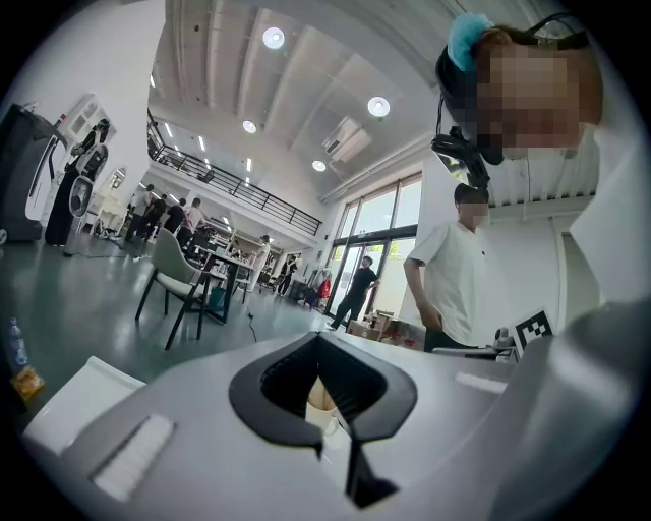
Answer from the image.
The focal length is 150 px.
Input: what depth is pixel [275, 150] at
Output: 591 centimetres.
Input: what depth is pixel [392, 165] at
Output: 421 centimetres.
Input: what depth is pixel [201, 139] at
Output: 466 centimetres.
